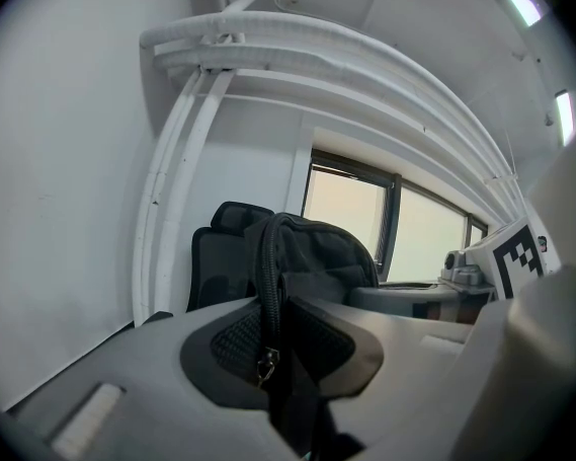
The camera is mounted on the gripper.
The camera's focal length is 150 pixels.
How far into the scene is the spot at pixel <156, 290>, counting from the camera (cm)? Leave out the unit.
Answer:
61.2
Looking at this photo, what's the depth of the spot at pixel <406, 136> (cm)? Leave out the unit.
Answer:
98.0
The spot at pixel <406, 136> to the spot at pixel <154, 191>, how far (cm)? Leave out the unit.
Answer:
181.3
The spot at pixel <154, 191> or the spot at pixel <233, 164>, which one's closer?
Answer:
spot at pixel <154, 191>
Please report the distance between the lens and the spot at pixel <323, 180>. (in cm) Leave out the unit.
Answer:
125.6
